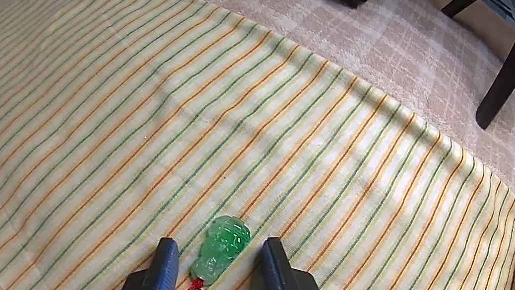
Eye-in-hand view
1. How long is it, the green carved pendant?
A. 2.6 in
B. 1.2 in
B
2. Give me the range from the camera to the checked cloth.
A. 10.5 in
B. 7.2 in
B
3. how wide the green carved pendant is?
0.6 in
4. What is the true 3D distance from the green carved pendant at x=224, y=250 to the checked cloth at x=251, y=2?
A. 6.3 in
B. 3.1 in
A
